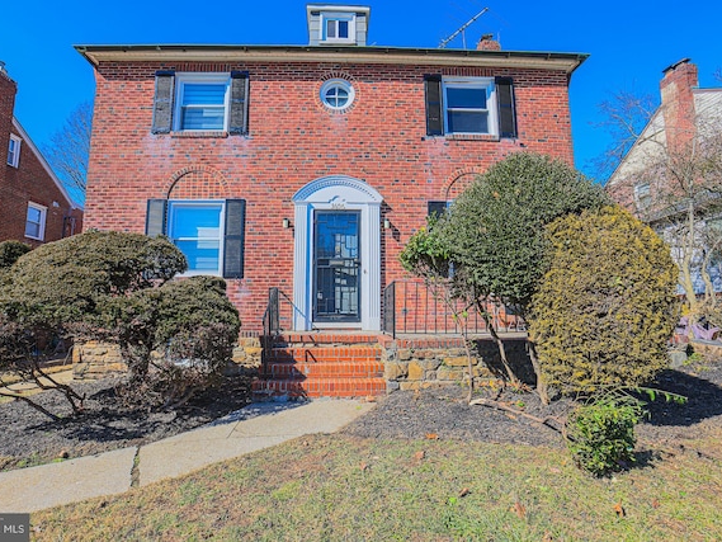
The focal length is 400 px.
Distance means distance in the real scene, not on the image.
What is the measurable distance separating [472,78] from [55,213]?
50.8ft

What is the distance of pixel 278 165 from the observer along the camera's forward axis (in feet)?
25.2

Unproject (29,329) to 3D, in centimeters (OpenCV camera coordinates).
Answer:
(-332, 58, 394)

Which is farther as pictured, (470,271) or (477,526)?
(470,271)

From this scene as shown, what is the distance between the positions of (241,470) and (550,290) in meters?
3.17

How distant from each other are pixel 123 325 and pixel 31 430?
1.59 m

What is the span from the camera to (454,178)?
7922 millimetres

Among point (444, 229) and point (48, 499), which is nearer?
point (48, 499)

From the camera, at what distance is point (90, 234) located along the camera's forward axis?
4.77m

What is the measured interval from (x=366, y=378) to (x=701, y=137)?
9933 mm

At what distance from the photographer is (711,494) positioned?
2.77 metres

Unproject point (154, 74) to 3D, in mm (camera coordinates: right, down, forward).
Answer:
(-4073, -3867, 7806)

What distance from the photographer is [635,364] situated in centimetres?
352

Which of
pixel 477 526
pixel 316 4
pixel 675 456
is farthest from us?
pixel 316 4

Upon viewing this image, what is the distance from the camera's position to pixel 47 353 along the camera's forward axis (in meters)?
4.55

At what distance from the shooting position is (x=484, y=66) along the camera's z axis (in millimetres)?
8292

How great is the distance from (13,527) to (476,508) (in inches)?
115

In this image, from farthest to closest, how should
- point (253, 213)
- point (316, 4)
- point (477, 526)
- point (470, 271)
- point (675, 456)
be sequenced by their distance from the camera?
1. point (316, 4)
2. point (253, 213)
3. point (470, 271)
4. point (675, 456)
5. point (477, 526)

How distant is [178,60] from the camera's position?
7.84 metres

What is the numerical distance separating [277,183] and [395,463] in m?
5.77

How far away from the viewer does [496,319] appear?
722cm

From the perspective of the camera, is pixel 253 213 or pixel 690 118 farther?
pixel 690 118

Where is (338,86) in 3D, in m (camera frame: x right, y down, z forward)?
(-0.47, -3.69, 8.09)
